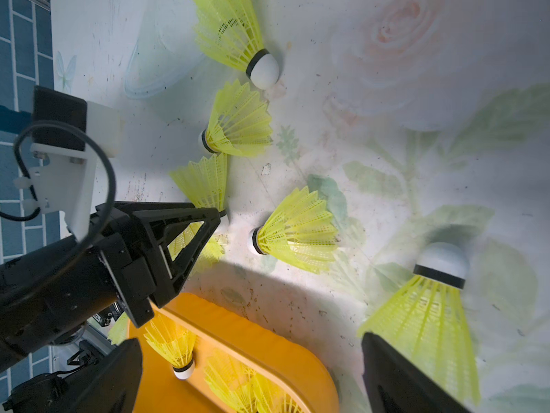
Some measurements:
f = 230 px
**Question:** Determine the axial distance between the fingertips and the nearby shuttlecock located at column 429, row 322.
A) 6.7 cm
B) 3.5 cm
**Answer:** B

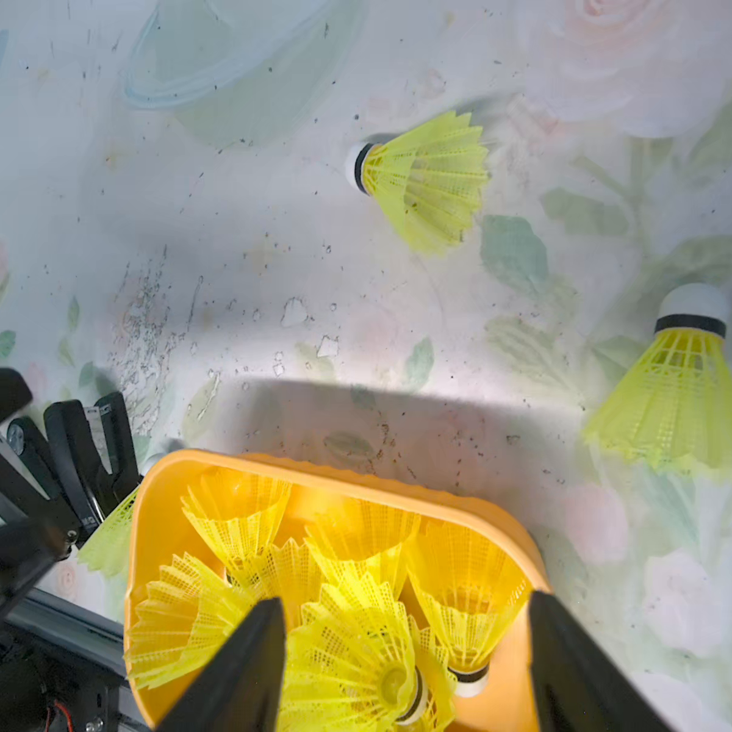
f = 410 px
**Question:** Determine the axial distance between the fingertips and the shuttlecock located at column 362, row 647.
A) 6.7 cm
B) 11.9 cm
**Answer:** A

